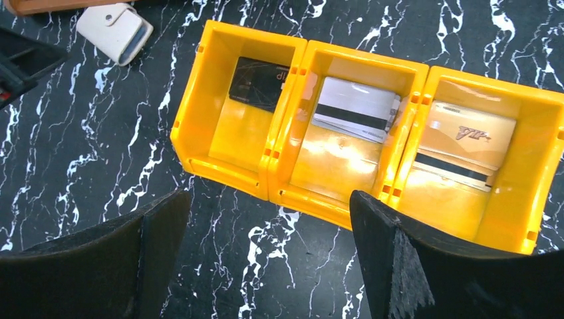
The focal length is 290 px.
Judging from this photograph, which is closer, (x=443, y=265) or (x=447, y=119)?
(x=443, y=265)

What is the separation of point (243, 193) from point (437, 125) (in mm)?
250

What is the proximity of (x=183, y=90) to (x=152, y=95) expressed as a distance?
0.172 ft

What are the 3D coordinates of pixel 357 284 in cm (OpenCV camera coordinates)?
(9.0, 14.7, 34.6)

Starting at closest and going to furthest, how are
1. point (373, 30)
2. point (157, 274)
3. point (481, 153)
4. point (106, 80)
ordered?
point (157, 274) < point (481, 153) < point (373, 30) < point (106, 80)

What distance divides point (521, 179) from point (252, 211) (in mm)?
291

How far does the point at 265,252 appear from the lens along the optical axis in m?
0.37

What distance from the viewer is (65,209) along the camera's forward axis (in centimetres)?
45.5

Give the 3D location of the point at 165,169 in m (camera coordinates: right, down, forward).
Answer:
(-0.168, 0.010, 0.415)

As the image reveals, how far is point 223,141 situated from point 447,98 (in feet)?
0.90

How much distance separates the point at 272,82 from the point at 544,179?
295mm

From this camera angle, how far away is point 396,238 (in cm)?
9.1

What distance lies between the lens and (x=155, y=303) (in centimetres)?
11.0

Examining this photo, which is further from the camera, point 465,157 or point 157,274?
point 465,157

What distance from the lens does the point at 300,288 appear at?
0.36 metres

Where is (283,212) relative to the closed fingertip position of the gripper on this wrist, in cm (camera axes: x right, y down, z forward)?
(0.9, 4.7, 22.2)

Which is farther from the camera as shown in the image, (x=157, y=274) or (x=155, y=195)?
(x=155, y=195)

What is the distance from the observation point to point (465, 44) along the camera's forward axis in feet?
1.08

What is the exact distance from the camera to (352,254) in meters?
0.35

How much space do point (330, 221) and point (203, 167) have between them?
0.544 ft

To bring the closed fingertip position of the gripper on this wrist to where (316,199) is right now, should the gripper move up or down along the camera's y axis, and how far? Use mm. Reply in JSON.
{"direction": "down", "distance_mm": 24}

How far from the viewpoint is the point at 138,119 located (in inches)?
16.95

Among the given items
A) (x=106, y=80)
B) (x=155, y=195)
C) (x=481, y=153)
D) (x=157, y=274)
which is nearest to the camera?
(x=157, y=274)

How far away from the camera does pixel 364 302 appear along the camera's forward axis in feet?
1.12

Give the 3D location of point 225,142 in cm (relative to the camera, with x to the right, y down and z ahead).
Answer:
(-7.8, -2.7, 39.2)

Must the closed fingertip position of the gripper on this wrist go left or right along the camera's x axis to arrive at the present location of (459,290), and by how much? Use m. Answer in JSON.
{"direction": "right", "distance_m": 0.045}

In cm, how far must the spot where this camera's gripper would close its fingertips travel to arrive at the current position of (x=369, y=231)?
5.5
